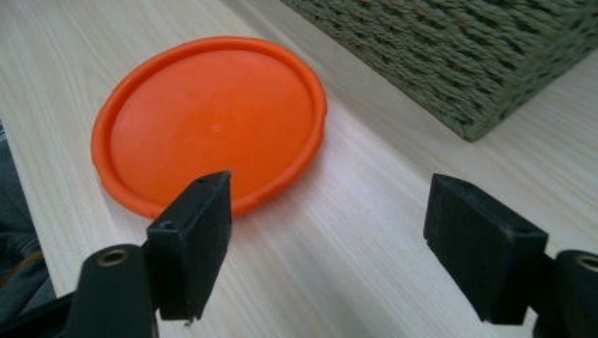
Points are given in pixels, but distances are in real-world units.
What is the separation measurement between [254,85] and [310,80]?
0.144 ft

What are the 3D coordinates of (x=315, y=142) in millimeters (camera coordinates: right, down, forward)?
(10, -15, 181)

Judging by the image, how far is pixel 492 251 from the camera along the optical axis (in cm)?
7.0

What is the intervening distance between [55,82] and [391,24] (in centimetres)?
26.7

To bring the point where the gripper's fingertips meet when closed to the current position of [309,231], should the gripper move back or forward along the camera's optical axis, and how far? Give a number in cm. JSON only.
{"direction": "forward", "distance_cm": 6.4}

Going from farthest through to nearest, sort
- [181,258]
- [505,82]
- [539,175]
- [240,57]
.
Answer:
[240,57]
[539,175]
[505,82]
[181,258]

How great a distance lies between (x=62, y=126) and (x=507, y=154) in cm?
31.1

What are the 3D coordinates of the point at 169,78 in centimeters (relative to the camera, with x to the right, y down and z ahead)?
(-9.5, -6.7, 22.6)

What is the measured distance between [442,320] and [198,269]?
13.2 cm

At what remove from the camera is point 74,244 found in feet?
0.589

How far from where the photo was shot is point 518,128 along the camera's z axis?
0.203 metres

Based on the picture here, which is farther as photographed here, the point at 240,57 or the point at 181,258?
the point at 240,57

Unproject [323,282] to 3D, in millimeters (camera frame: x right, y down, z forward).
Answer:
(13, 60, 162)

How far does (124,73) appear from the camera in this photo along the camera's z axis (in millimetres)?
252

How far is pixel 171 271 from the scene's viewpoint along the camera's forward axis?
0.218 feet

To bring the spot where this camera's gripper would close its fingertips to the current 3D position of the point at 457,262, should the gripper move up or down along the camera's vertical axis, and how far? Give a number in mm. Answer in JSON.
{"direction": "down", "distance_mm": 19}

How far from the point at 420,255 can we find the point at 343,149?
7.9 cm

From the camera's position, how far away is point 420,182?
0.617 ft

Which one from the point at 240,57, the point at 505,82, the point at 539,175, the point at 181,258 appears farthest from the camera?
the point at 240,57

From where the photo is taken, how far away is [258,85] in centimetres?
22.2

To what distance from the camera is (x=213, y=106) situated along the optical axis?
0.218 m

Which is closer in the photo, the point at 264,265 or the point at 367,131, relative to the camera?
the point at 264,265

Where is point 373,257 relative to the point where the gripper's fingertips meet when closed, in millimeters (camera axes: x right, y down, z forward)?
(32, 42, 54)

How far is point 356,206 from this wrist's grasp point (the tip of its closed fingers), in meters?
0.076

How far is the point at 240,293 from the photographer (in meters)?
0.161

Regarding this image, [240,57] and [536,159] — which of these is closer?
[536,159]

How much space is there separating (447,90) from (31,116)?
301 mm
